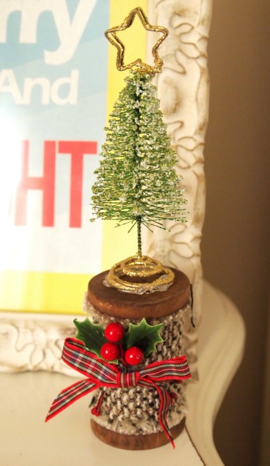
**Question:** What's the end-to-end length of the gold glitter ring base? Report lengths in centimetres.
**Answer:** roughly 3.2 centimeters

**Question:** Estimate how far the plaid ribbon bow @ <117, 378> lies from the gold glitter ring base @ <140, 273> in the physical scene. Report lengths in centimetres.
**Answer:** roughly 5.1 centimeters

**Question:** Jaw opening for the miniature christmas tree @ <137, 165>? Report lengths in centimetres.
**Answer:** roughly 3.7 centimeters

**Question:** Estimate the wooden spool's real width, not how big it looks in the image. Report lengths in centimetres.
**Answer:** roughly 4.2 centimeters

